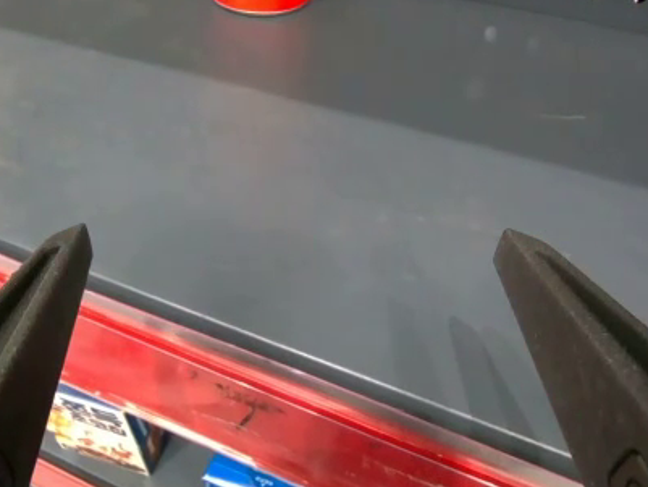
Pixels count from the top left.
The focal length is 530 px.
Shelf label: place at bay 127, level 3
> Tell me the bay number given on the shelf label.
Bay 127
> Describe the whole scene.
A gripper with two dark fingers is held over a mostly bare grey shelf with a red front edge. The bottom of a red object shows at the top of the view. Below the shelf edge, a printed box and something blue are partly visible on a lower level.
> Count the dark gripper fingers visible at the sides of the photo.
Two gripper fingers
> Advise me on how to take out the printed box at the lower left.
Reach in below the shelf's front edge, grip the box gently by its sides so it doesn't get crushed, and draw it straight out.
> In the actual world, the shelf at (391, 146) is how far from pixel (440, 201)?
39 millimeters.
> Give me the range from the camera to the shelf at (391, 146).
252 millimeters.
